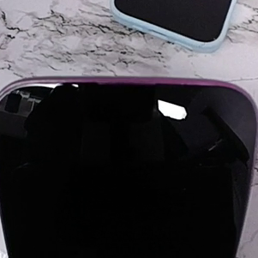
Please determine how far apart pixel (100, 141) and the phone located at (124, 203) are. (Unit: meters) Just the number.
0.019
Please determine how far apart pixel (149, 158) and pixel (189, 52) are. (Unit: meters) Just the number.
0.114
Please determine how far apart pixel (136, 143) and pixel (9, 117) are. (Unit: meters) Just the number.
0.036
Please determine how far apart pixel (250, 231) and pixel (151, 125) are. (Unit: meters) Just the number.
0.109
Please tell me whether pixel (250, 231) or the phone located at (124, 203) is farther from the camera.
pixel (250, 231)
